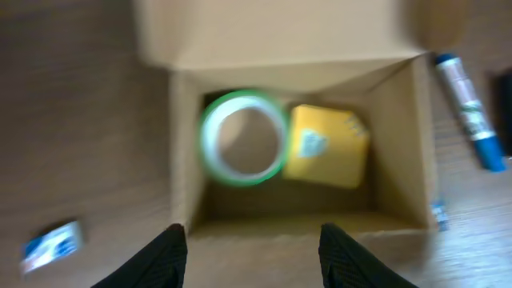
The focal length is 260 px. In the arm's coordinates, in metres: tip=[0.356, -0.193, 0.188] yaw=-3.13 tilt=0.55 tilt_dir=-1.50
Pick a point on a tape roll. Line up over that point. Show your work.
Tape roll: at (244, 99)
Where the gripper would land: (262, 190)
Error right in the image ≈ -0.018 m
Error up in the image ≈ 0.093 m
Image right, in the arm's axes = (cos(yaw), sin(yaw)) = (cos(-3.13), sin(-3.13)) = (-1.000, -0.012)
Image up, in the arm's axes = (-sin(yaw), cos(yaw)) = (0.012, -1.000)
Move = error right × image right + error up × image up = -0.018 × (-1.000, -0.012) + 0.093 × (0.012, -1.000) = (0.019, -0.093) m
Target = tip + move = (0.356, -0.193) + (0.019, -0.093) = (0.375, -0.286) m
Distance to move = √(0.019² + (-0.093)²) = 0.095 m
Lined up already (within 0.02 m)? 0.095 ≥ 0.02, so no
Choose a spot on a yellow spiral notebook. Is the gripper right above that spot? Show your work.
Yellow spiral notebook: at (330, 139)
Where the gripper would land: (262, 190)
Error right in the image ≈ 0.072 m
Error up in the image ≈ 0.056 m
Image right, in the arm's axes = (cos(yaw), sin(yaw)) = (cos(-3.13), sin(-3.13)) = (-1.000, -0.012)
Image up, in the arm's axes = (-sin(yaw), cos(yaw)) = (0.012, -1.000)
Move = error right × image right + error up × image up = 0.072 × (-1.000, -0.012) + 0.056 × (0.012, -1.000) = (-0.071, -0.057) m
Target = tip + move = (0.356, -0.193) + (-0.071, -0.057) = (0.285, -0.250) m
Distance to move = √((-0.071)² + (-0.057)²) = 0.091 m
Lined up (within 0.02 m)? 0.091 ≥ 0.02, so no
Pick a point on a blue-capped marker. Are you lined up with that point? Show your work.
Blue-capped marker: at (449, 63)
Where the gripper would land: (262, 190)
Error right in the image ≈ 0.203 m
Error up in the image ≈ 0.140 m
Image right, in the arm's axes = (cos(yaw), sin(yaw)) = (cos(-3.13), sin(-3.13)) = (-1.000, -0.012)
Image up, in the arm's axes = (-sin(yaw), cos(yaw)) = (0.012, -1.000)
Move = error right × image right + error up × image up = 0.203 × (-1.000, -0.012) + 0.140 × (0.012, -1.000) = (-0.201, -0.142) m
Target = tip + move = (0.356, -0.193) + (-0.201, -0.142) = (0.155, -0.335) m
Distance to move = √((-0.201)² + (-0.142)²) = 0.246 m
Lined up (within 0.02 m)? 0.246 ≥ 0.02, so no
